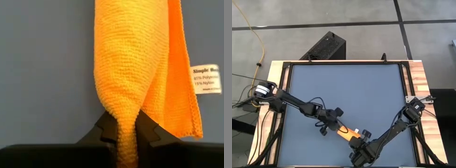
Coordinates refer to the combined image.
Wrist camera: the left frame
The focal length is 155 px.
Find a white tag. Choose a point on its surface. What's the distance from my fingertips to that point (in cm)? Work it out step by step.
Where the fingertips would meet: pixel (120, 113), depth ~ 10.9 cm
White tag: pixel (206, 79), depth ~ 11.9 cm
Forward = object depth - fingertip depth = 11.9 - 10.9 = 1.0 cm
Right of the fingertips ~ 6.8 cm
Down from the fingertips ~ -2.4 cm
Straight-line distance = sqrt(forward**2 + right**2 + down**2) = sqrt(1.0**2 + 6.8**2 + (-2.4)**2) = 7.3 cm
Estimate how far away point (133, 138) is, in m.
0.08
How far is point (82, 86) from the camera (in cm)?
11.5
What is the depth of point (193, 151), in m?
0.04
